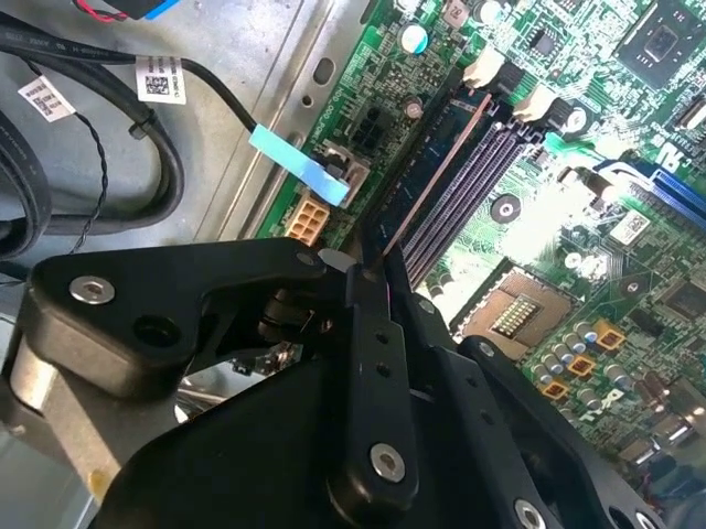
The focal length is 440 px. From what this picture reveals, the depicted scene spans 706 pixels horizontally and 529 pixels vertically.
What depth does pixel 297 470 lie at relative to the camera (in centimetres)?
6.4

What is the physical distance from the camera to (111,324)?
6.5cm

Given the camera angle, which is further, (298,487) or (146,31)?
(146,31)

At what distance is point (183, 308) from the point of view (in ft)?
0.249

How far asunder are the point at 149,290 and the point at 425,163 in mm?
92

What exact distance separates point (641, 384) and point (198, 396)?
224 millimetres

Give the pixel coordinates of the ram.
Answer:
(425, 200)

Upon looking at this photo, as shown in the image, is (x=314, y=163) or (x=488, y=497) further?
(x=314, y=163)

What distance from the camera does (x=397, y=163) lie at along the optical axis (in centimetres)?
15.7

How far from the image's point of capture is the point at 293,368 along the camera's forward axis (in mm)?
84

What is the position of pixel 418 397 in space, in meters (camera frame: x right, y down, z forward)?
(0.014, 0.027, 0.089)

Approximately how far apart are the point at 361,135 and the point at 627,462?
0.241 meters

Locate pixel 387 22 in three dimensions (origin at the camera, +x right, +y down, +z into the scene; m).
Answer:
(0.011, -0.076, 0.136)

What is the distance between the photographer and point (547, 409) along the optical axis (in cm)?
10.1

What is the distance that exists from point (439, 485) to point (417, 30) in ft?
0.404

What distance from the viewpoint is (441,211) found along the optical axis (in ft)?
0.536

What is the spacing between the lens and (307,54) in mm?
151

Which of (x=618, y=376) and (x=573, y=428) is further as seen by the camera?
(x=618, y=376)
